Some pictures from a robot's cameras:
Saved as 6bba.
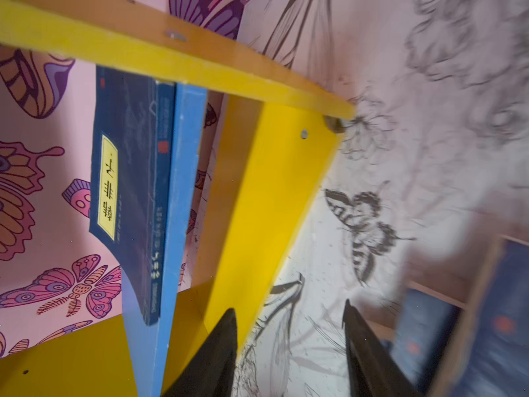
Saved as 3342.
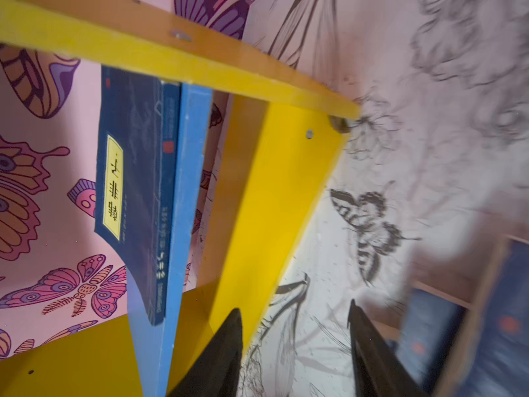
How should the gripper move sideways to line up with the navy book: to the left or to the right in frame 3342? left
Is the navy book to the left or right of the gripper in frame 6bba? left
